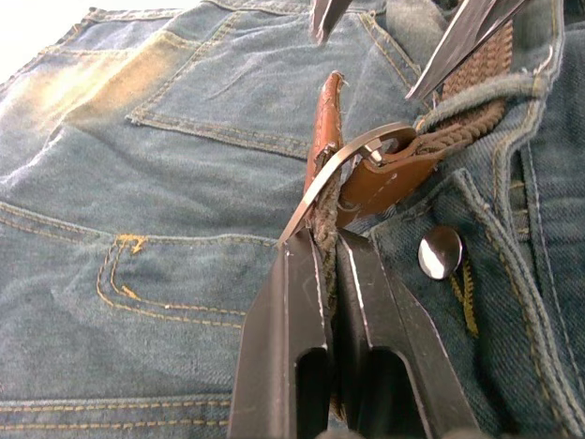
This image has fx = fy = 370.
From this vantage point, how far off is the surface at (559,386), in centimeters? Tell me briefly. 8.0 centimetres, roughly.
From this vantage point, how far off is the surface at (572,178), in centimeters? Tell me briefly. 12.8 centimetres, roughly.
From this vantage point, how far off is the surface at (100,374), in centimeters? Tell me briefly. 14.0 centimetres, roughly.
From this vantage point, how far off is the surface at (141,106), in centimeters? Tell me briefly. 25.4 centimetres, roughly.
From this vantage point, how far off is the surface at (490,401), in centimeters? Tell me briefly. 8.8 centimetres, roughly.
From this vantage point, how far off is the surface at (247,177), in centimeters? Tell me briefly. 18.6 centimetres, roughly.
I'm checking: the surface at (62,60) further than 70 centimetres from the camera? (Y/N) N
